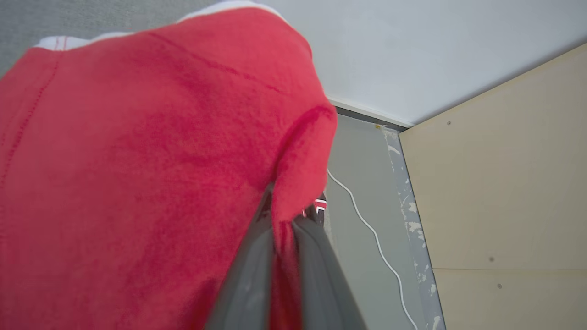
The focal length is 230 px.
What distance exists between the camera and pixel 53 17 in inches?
6.82

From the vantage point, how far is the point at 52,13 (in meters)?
0.17
